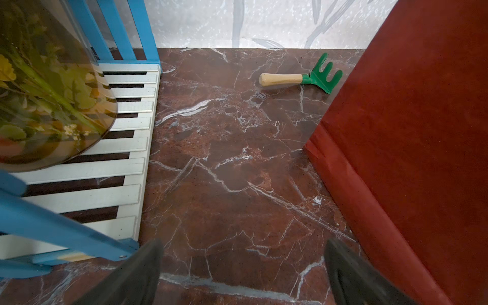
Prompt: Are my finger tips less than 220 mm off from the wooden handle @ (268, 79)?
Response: no

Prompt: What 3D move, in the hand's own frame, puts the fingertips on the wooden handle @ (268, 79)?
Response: 47 mm right; 56 mm up; 271 mm forward

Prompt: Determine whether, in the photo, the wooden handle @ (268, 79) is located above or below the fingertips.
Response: above

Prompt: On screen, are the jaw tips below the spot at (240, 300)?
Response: no

